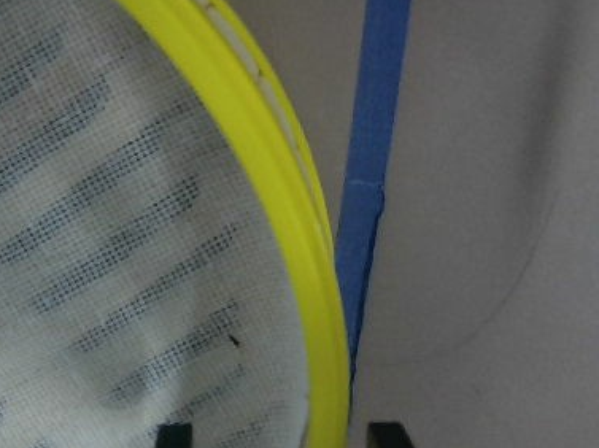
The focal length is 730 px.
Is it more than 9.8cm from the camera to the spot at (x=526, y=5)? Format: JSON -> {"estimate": true}
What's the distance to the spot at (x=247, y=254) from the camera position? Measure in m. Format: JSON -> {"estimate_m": 0.159}
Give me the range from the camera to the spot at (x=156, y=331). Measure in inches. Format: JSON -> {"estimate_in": 6.6}
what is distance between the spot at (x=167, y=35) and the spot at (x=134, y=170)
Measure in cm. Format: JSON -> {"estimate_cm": 4.3}
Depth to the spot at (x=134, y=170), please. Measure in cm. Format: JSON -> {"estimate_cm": 15.5}
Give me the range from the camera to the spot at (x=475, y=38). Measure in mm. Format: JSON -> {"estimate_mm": 168}
